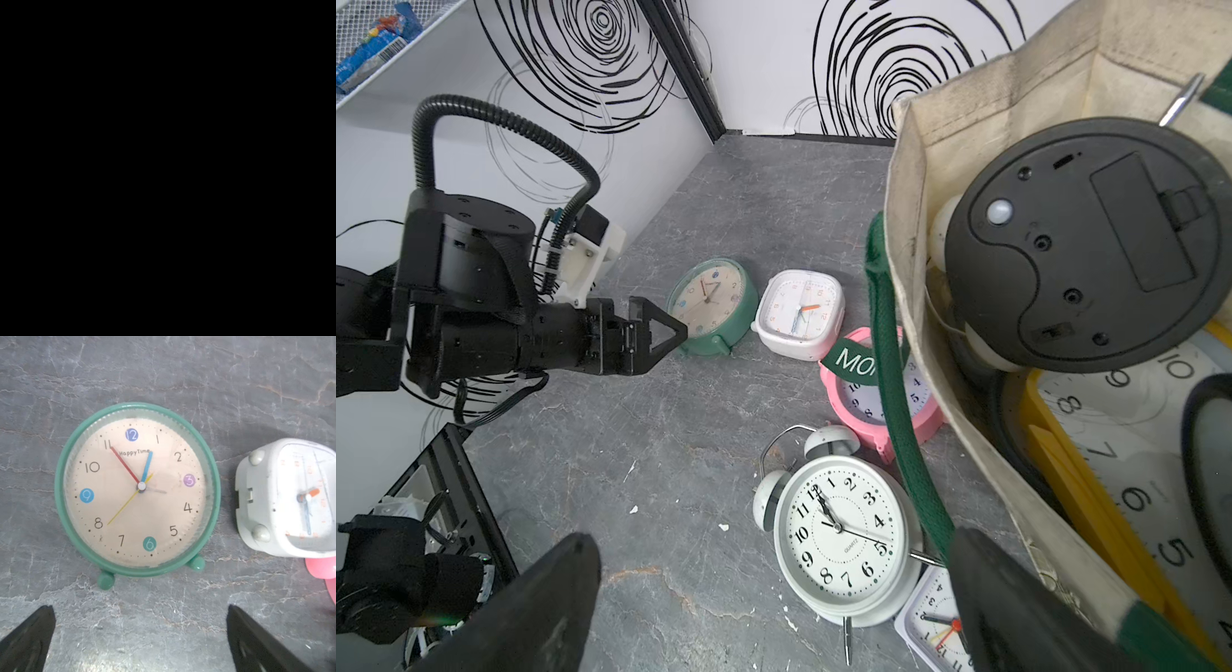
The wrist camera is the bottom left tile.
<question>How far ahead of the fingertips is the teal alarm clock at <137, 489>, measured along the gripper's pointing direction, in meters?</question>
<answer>Approx. 0.071 m.</answer>
